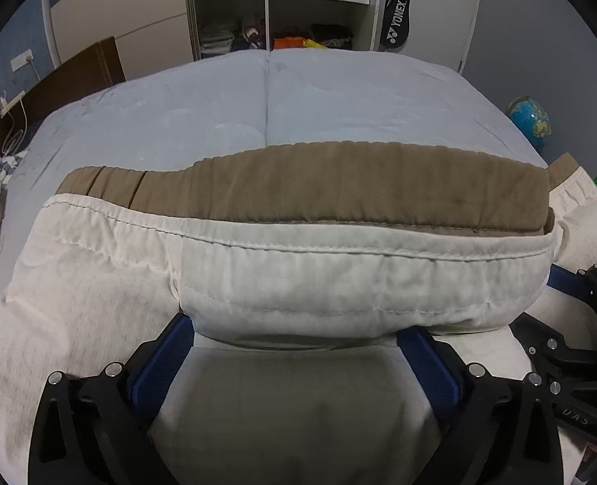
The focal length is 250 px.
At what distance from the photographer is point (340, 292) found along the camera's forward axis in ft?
0.34

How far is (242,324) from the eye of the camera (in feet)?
0.37

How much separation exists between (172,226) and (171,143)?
0.757ft

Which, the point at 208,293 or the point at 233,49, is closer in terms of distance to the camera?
the point at 208,293

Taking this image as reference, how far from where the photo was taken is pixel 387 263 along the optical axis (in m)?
0.10

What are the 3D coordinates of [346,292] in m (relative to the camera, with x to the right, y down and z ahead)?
(0.021, 0.021, 0.102)

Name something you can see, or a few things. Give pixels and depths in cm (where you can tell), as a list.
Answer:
- bed [224,109]: 33.9 cm
- brown band [296,185]
- white garment [296,265]: 10.5 cm

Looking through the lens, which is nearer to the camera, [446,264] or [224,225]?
[446,264]

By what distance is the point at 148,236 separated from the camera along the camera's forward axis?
0.14m

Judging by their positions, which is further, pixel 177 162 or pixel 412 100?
pixel 412 100

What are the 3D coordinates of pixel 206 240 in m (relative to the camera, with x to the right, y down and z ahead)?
(-0.047, -0.001, 0.120)

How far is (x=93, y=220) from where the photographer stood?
0.14 m

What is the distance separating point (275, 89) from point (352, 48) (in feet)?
3.93

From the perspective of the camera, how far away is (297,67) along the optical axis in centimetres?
44.7

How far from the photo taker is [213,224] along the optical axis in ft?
0.39

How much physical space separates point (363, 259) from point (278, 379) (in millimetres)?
74

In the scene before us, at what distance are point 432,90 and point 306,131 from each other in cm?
38.1

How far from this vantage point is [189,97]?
0.38m
